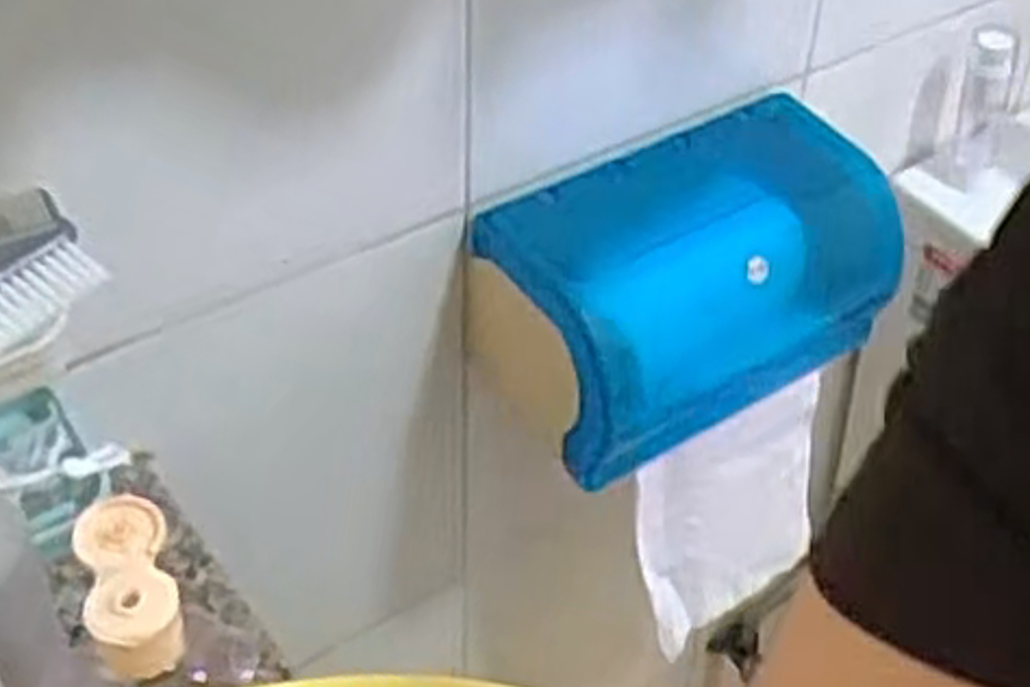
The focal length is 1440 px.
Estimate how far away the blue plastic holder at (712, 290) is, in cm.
83.9
